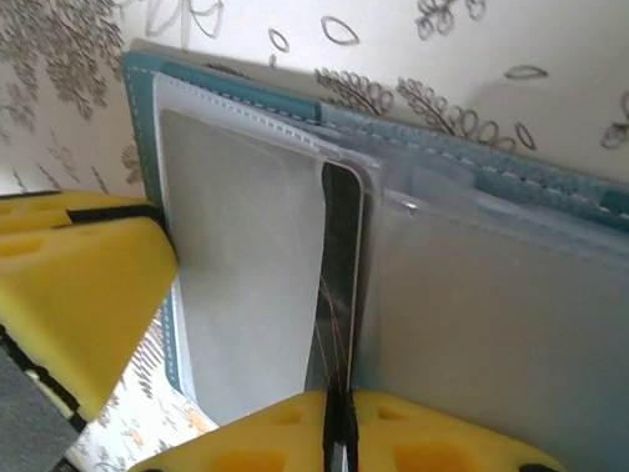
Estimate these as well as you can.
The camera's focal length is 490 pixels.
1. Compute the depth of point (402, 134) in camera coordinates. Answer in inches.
around 2.9 inches
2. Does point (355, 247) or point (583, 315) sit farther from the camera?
point (355, 247)
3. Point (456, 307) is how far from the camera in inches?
around 3.0 inches
